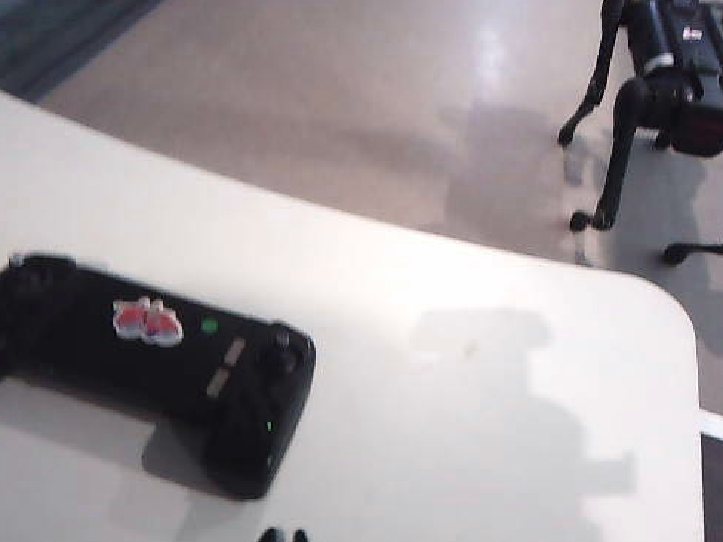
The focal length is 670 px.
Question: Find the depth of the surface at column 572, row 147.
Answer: ~1.98 m

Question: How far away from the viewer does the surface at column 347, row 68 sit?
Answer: ~2.14 m

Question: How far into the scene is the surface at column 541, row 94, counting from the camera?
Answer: ~2.18 m

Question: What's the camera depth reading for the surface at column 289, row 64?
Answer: ~2.12 m

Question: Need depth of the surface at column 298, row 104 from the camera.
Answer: ~1.96 m

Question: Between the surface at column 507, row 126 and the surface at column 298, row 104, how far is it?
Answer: ~0.62 m

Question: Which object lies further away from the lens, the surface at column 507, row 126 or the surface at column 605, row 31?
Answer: The surface at column 507, row 126

